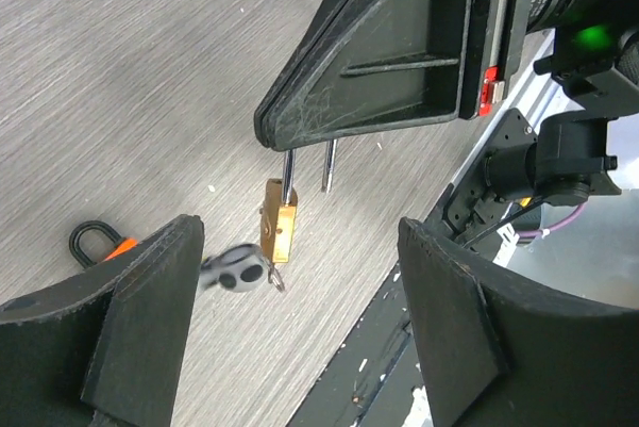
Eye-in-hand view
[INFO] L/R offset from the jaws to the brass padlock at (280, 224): left by 0.009 m
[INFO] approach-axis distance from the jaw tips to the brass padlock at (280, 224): 0.010 m
